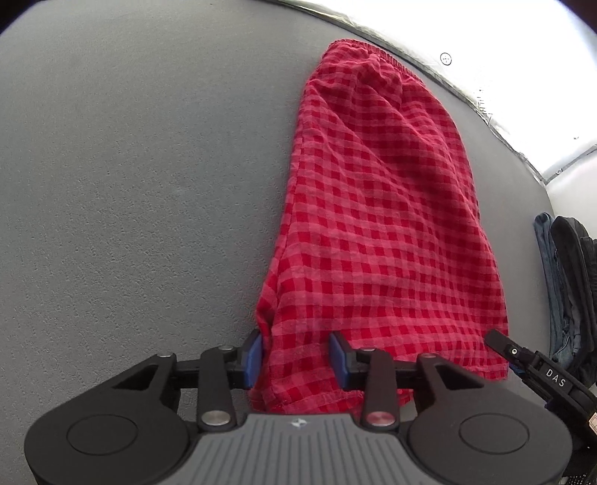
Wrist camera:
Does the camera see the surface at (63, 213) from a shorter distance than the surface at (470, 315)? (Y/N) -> Y.
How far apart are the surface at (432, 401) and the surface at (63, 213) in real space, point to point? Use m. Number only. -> 0.208
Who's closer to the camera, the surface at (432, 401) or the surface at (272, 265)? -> surface at (432, 401)
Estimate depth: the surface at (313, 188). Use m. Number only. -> 0.186
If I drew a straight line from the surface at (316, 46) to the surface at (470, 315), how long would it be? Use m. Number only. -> 0.371
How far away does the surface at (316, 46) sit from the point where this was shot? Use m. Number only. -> 0.279
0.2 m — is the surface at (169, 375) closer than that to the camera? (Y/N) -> Y.
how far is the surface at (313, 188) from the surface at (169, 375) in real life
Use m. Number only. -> 0.148
